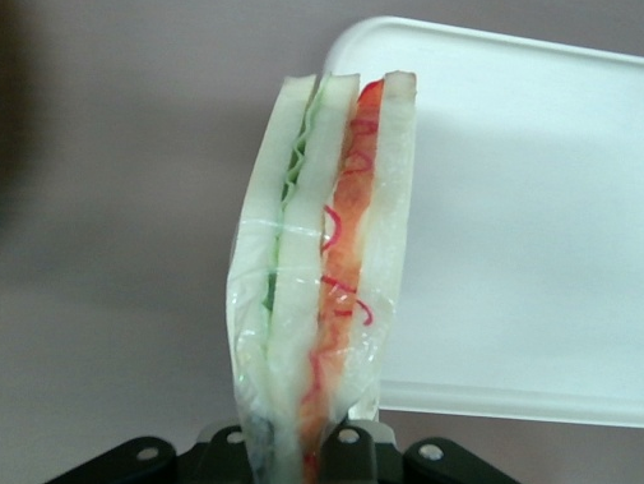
Q1. Point 292,386 or point 329,67, farther from camera?
A1. Point 329,67.

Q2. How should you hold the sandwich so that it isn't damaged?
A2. Grip it gently with light, even pressure, since the soft bread and filling could easily be squashed.

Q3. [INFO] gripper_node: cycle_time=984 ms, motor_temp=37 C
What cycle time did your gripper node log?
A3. The gripper node logged a cycle time of 984 ms.

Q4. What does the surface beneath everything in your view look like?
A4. It is a plain, smooth-looking grey surface.

Q5. depth from camera for the sandwich at 322,272
A5. Around 13 cm.

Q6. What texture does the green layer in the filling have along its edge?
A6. Wavy and ruffled

Q7. Say which is nearer to the lens: point 402,442 or point 471,5.
A7. Point 471,5.

Q8. I need to know: is point 509,256 over 60 cm from the camera?
A8. No.

